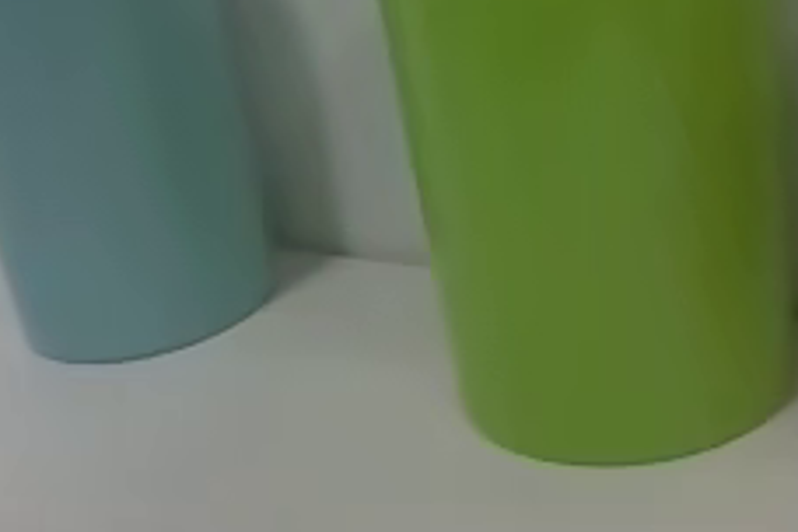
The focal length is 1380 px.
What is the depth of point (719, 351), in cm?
53.4
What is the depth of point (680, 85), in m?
0.473
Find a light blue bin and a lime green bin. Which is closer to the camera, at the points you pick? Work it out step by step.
Light blue bin: at (92, 89), depth ≈ 65.4 cm
Lime green bin: at (586, 96), depth ≈ 47.1 cm
Comparison: 47.1 < 65.4
Closer: lime green bin
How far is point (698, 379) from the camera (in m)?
0.537
